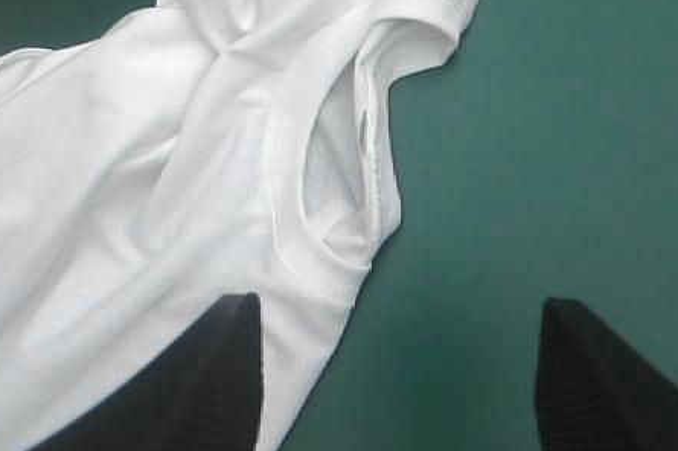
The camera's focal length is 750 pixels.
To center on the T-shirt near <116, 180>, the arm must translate left.
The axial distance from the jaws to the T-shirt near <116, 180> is 243 millimetres.
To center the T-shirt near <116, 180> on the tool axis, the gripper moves 139 millimetres left and 73 millimetres down.
